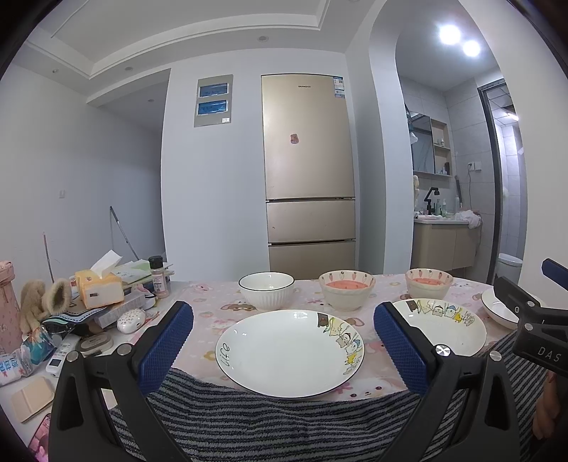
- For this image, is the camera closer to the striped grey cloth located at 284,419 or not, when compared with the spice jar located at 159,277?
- Yes.
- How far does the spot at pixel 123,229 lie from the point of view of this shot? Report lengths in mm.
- 2528mm.
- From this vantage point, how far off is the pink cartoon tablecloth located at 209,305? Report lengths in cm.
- 47.0cm.
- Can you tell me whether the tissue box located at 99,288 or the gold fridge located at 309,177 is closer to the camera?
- The tissue box.
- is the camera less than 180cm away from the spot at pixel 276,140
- Yes.
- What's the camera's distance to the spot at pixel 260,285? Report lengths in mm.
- 491mm.
